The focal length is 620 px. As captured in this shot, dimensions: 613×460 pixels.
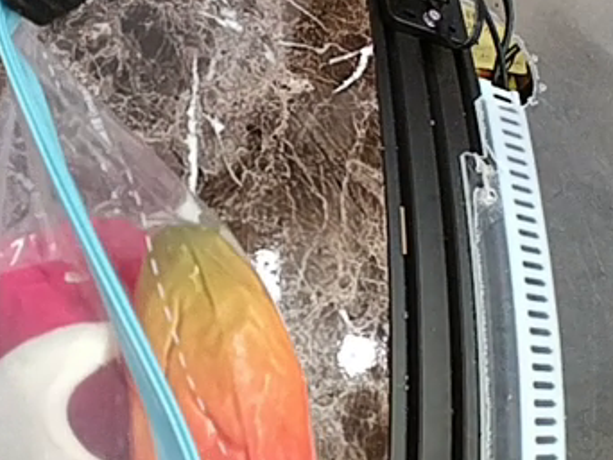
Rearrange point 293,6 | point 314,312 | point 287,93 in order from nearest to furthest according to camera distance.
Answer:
point 314,312, point 287,93, point 293,6

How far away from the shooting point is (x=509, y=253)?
0.374 metres

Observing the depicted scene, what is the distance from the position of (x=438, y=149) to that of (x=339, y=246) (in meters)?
0.109

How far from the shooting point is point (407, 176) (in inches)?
14.39

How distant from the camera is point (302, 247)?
0.317 metres

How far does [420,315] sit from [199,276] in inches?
8.09

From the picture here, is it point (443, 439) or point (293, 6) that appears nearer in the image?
point (443, 439)

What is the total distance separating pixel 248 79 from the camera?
13.63 inches

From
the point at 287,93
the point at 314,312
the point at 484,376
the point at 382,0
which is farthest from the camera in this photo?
the point at 382,0

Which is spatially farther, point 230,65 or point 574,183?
point 574,183

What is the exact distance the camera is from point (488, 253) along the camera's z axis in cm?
36.6

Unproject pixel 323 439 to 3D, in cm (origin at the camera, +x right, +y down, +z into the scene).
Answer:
(1.0, 9.9, 28.1)

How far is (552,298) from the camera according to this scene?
0.375 m

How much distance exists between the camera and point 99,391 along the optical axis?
137 mm

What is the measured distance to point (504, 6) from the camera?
1.532 ft

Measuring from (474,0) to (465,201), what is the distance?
0.189m

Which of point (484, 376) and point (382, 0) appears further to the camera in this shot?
point (382, 0)

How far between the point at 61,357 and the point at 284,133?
225mm

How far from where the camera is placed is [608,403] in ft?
1.195

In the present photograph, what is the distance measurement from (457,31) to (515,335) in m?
0.223

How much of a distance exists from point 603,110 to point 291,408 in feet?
1.509

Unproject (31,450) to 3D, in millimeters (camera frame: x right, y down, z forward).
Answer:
(-61, 51, 125)

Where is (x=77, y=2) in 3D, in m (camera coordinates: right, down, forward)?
(-0.048, -0.050, 0.120)
